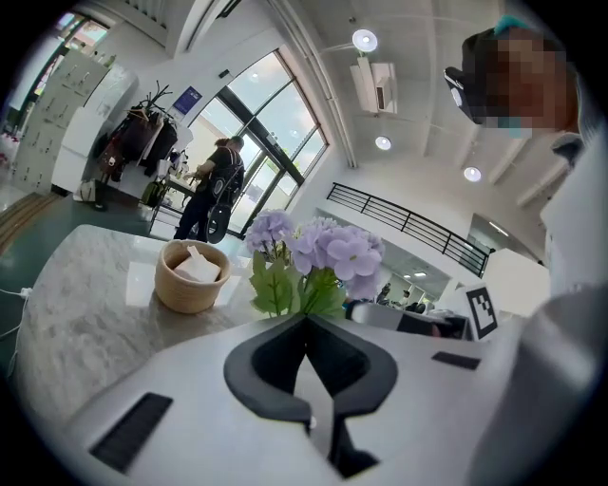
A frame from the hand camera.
<question>What depth would a depth sensor at the camera report for the surface at <396, 241>, in feet? Round it. Reply in plain English.</question>
<answer>It's about 14 feet away.</answer>
<question>is the surface at <181, 202> nearer to camera compared to the surface at <384, 200>
(Y/N)</question>
<answer>Y</answer>
<question>Taking depth into account, what's the distance between the surface at <361, 118> and the surface at <333, 179>, in feet? Round it. Reply in plain English.</question>
<answer>Approximately 9 feet.</answer>
<question>Measure how far the surface at <396, 241> and the surface at <181, 202> are from each other. In feet, please. Round it. Reply in plain English.</question>
<answer>Best guess: 19 feet.</answer>
<question>Does the surface at <386, 142> or the surface at <272, 111> sit farther from the camera? Reply in plain English.</question>
<answer>That's the surface at <386, 142>.</answer>
<question>Tell me the distance between the camera and the surface at <361, 118>. In feet, please. Round it. Reply in plain English.</question>
<answer>Maybe 14 feet.</answer>
